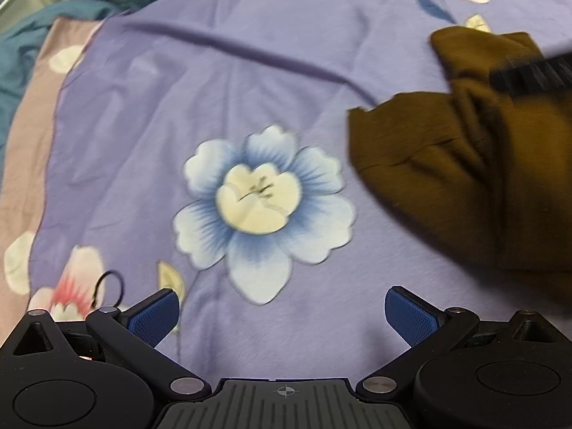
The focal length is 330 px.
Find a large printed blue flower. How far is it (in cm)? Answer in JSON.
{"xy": [266, 207], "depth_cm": 25.4}
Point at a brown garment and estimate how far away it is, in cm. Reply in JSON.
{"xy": [515, 187], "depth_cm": 17.1}
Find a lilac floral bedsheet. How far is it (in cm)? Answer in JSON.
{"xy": [181, 158], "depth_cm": 28.3}
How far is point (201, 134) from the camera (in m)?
0.29
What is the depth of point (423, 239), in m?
0.22
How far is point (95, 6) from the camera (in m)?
0.44
